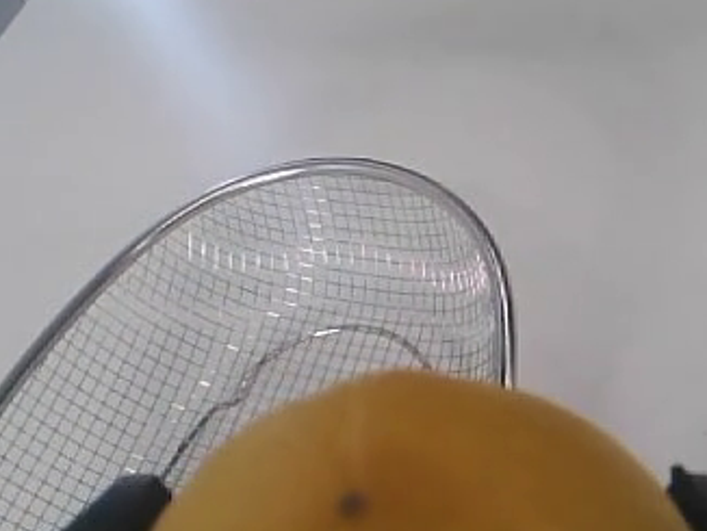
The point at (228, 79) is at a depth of 61.6 centimetres.
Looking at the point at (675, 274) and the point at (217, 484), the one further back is the point at (675, 274).
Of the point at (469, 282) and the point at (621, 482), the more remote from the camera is the point at (469, 282).
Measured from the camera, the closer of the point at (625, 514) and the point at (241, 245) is the point at (625, 514).
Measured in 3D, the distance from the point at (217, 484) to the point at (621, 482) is 3.4 centimetres.
